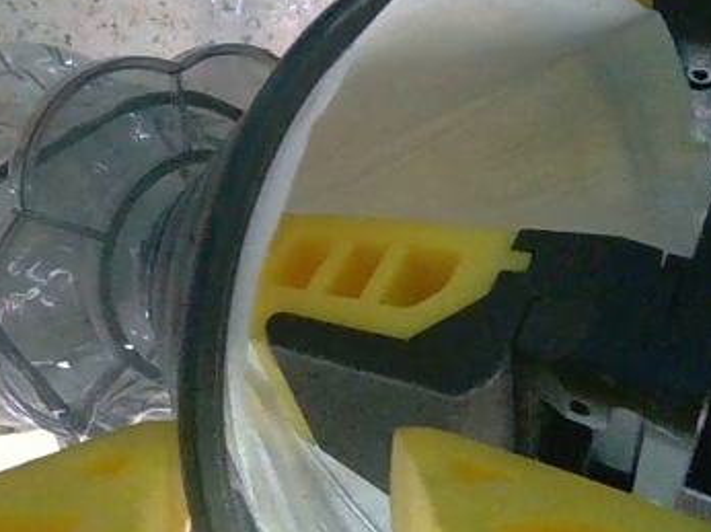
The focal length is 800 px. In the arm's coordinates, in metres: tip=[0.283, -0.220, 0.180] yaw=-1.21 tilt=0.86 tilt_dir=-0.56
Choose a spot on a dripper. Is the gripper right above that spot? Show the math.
Dripper: at (233, 278)
Where the gripper would land: (25, 361)
Offset right in the image ≈ -0.011 m (as if seen from straight overhead; perspective puts the point's pixel right of the landing spot)
Offset up in the image ≈ 0.024 m
Image right, in the arm's axes = (cos(yaw), sin(yaw)) = (cos(-1.21), sin(-1.21)) = (0.353, -0.936)
Image up, in the arm's axes = (-sin(yaw), cos(yaw)) = (0.936, 0.353)
Move = offset right × image right + offset up × image up = -0.011 × (0.353, -0.936) + 0.024 × (0.936, 0.353) = (0.019, 0.019) m
New position = tip + move = (0.283, -0.220) + (0.019, 0.019) = (0.302, -0.201) m
Distance to move = √(0.019² + 0.019²) = 0.027 m
Lined up (within 0.02 m)? 0.027 ≥ 0.02, so no
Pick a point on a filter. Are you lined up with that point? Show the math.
Filter: at (504, 93)
Where the gripper would land: (25, 361)
Offset right in the image ≈ 0.051 m
Offset up in the image ≈ 0.047 m
Image right, in the arm's axes = (cos(yaw), sin(yaw)) = (cos(-1.21), sin(-1.21)) = (0.353, -0.936)
Image up, in the arm's axes = (-sin(yaw), cos(yaw)) = (0.936, 0.353)
Move = offset right × image right + offset up × image up = 0.051 × (0.353, -0.936) + 0.047 × (0.936, 0.353) = (0.062, -0.031) m
New position = tip + move = (0.283, -0.220) + (0.062, -0.031) = (0.345, -0.251) m
Distance to move = √(0.062² + (-0.031)²) = 0.069 m
Lined up (within 0.02 m)? 0.069 ≥ 0.02, so no
